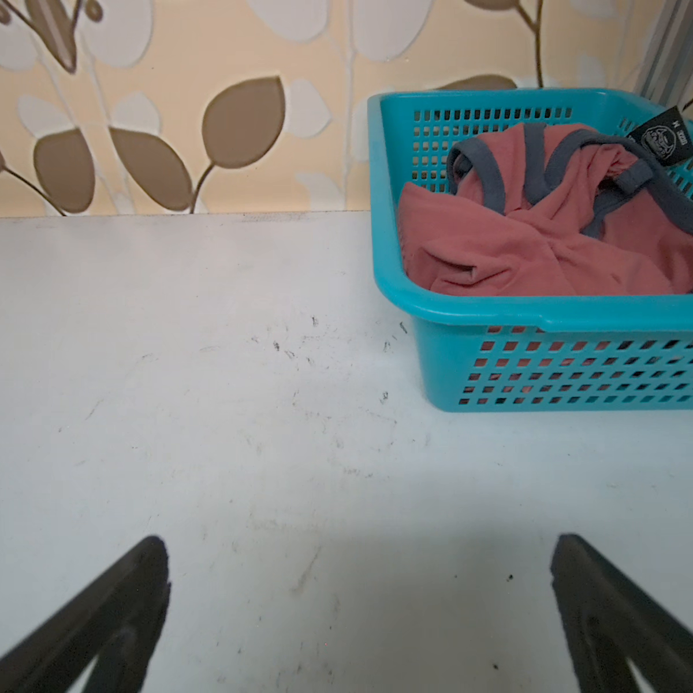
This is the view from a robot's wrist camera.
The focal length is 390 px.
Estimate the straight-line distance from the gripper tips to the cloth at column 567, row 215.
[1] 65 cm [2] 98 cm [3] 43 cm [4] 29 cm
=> 4
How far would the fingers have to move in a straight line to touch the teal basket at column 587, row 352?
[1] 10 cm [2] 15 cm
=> 2
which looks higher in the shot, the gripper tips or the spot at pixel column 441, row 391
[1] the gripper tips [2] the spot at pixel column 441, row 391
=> 2
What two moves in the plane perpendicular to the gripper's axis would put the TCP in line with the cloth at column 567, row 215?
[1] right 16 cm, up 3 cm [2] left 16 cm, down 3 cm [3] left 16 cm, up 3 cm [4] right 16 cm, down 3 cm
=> 1
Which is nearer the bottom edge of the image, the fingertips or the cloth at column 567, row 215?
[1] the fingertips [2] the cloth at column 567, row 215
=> 1
